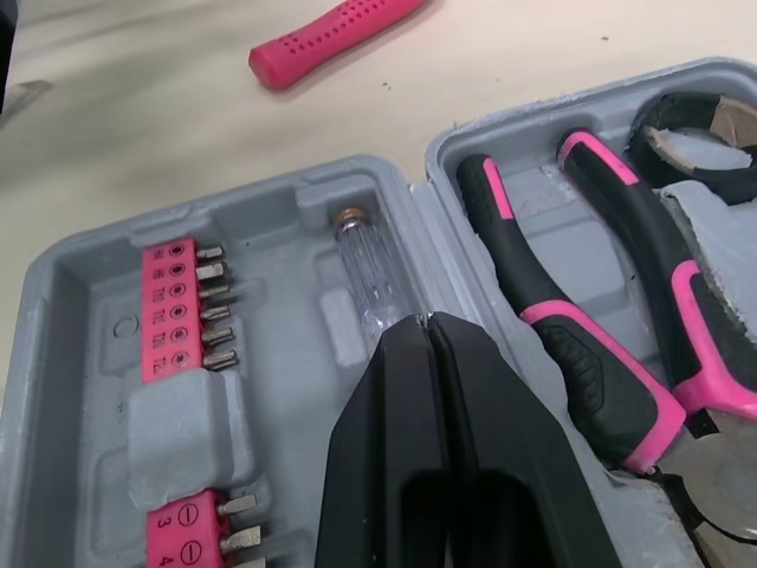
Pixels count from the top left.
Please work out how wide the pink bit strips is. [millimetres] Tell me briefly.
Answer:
17 mm, roughly.
